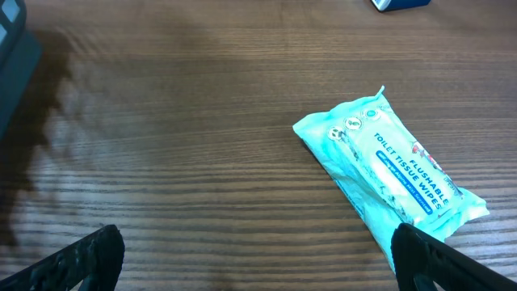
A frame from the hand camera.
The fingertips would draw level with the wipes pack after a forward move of 7.5 centimetres.
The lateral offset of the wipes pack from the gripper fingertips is 9.1 centimetres to the right.
